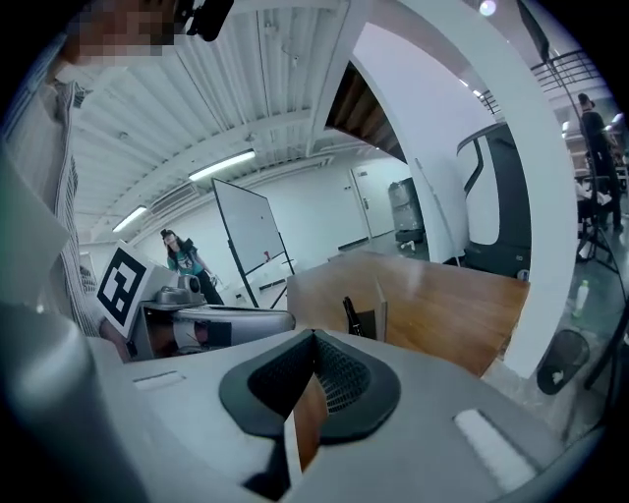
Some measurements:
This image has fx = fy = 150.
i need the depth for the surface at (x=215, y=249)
306.4 centimetres.
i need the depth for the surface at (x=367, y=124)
193.7 centimetres.
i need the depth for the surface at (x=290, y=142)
247.5 centimetres.
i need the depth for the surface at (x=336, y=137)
257.9 centimetres.
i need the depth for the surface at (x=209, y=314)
9.9 centimetres.
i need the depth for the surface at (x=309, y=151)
263.6 centimetres.
